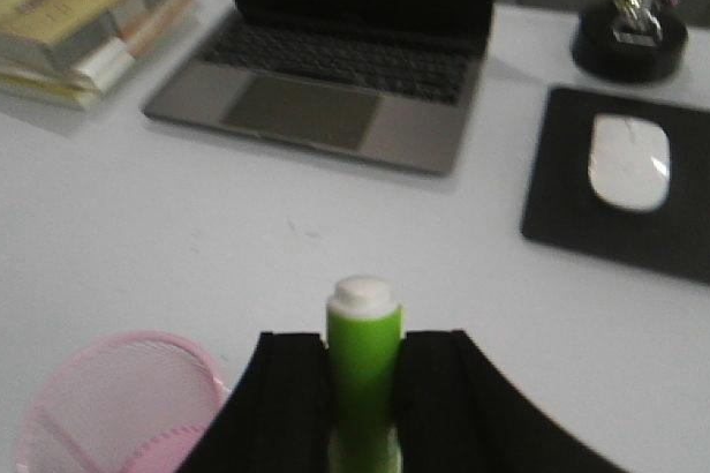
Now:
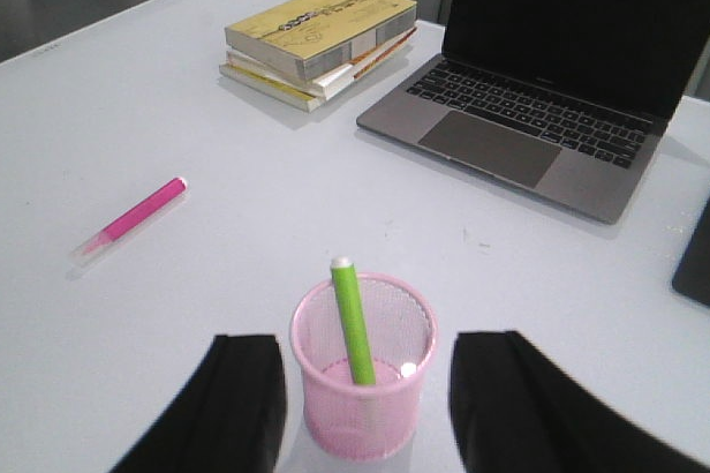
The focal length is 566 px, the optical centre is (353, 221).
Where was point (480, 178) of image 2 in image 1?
[298, 151]
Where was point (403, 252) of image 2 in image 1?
[218, 266]
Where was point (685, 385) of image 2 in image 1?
[547, 348]
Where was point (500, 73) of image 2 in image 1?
[306, 18]
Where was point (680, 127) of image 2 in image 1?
[503, 45]
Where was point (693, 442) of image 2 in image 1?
[566, 415]
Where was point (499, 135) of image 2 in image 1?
[313, 94]
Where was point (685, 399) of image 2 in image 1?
[550, 365]
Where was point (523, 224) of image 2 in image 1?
[354, 197]
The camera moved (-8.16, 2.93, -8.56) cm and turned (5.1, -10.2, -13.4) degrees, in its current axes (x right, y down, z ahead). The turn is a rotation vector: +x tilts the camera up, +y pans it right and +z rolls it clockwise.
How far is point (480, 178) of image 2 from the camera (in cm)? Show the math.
In image 1: (298, 151)
Lens distortion: small
With the camera's turn undone = (298, 151) rotated by (-5.1, 10.2, 13.4) degrees = (410, 202)
Disparity in x = 410 - 480 = -70 px
Pixels from centre = 410 - 353 = 57 px
Depth = (focal length * move right - pixels from centre * move ahead) / disparity = (566 * (-8.16) - 57 * (-8.56)) / (-70) = (-4618.56 - (-487.92)) / (-70) = -4130.64 / (-70) = 59.0 cm
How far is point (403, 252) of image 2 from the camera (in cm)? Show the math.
In image 1: (218, 266)
Lens distortion: small
With the camera's turn undone = (218, 266) rotated by (-5.1, 10.2, 13.4) degrees = (307, 294)
Disparity in x = 307 - 403 = -96 px
Pixels from centre = 307 - 353 = -46 px
Depth = (focal length * move right - pixels from centre * move ahead) / disparity = (566 * (-8.16) - (-46) * (-8.56)) / (-96) = (-4618.56 - 393.76) / (-96) = -5012.32 / (-96) = 52.2 cm
